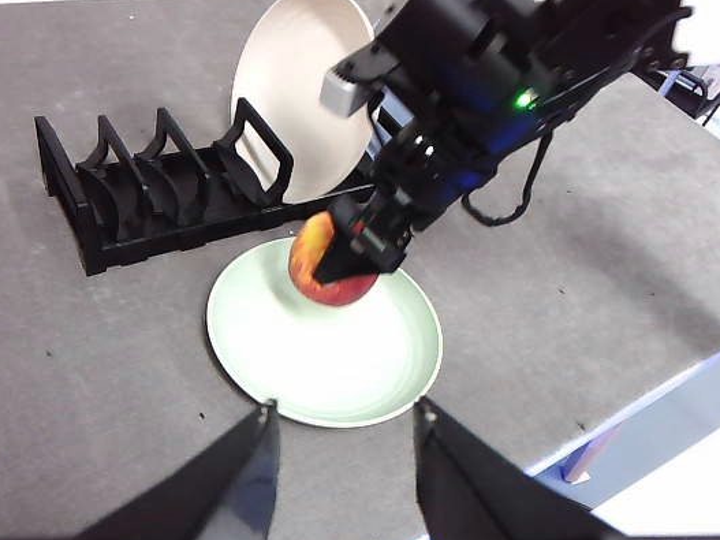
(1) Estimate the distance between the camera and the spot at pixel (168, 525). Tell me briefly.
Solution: Estimated at 8.0 cm.
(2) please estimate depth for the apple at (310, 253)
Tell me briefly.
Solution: About 47.7 cm from the camera.
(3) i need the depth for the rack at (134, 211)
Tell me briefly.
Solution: About 55.1 cm.
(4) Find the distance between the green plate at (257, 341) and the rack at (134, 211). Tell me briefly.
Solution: 16.4 cm
